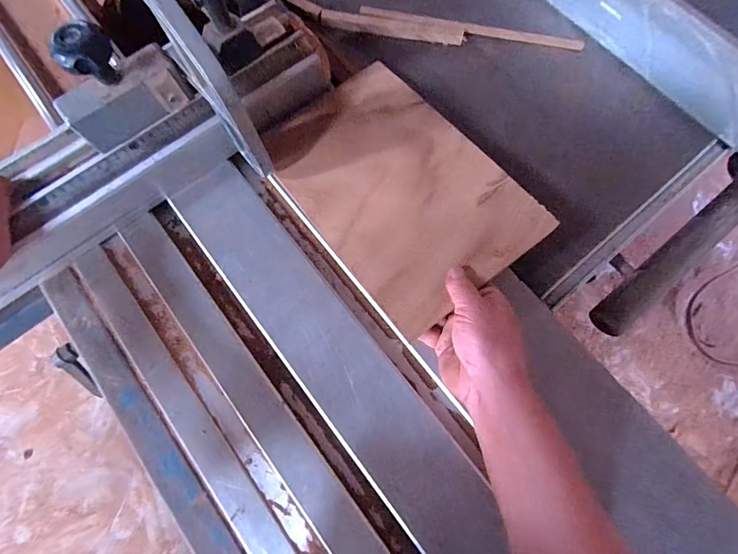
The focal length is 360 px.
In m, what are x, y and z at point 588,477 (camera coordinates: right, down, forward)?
(0.204, 0.186, 0.337)

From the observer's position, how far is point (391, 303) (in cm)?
35.2

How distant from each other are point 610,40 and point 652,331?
1.079 m

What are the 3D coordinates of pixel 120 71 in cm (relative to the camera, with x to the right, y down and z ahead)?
(-22.9, -18.9, 34.0)

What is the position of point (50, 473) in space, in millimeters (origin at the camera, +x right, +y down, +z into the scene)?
(-951, 585, 1107)

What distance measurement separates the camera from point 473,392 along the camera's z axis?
299 mm

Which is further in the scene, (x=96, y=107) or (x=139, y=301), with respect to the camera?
(x=139, y=301)

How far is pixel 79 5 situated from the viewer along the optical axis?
2.058ft

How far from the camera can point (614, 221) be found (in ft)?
1.337

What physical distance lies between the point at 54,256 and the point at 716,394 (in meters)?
1.661

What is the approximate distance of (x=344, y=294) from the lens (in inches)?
15.83

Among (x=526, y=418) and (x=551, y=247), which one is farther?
(x=551, y=247)

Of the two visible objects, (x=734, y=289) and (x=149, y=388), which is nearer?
(x=149, y=388)

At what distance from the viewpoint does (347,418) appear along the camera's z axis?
36.2cm

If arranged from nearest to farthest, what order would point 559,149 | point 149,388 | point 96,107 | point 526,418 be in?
point 526,418, point 96,107, point 149,388, point 559,149

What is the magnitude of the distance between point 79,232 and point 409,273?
0.350 meters

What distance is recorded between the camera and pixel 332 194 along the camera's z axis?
0.399 metres

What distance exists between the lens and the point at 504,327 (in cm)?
30.1

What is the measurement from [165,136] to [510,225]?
14.74 inches

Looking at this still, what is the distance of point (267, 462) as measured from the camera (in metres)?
0.354

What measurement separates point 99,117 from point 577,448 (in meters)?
0.548

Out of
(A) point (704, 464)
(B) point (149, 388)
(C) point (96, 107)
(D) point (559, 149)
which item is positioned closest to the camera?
(C) point (96, 107)

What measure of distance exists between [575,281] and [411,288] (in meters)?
0.185
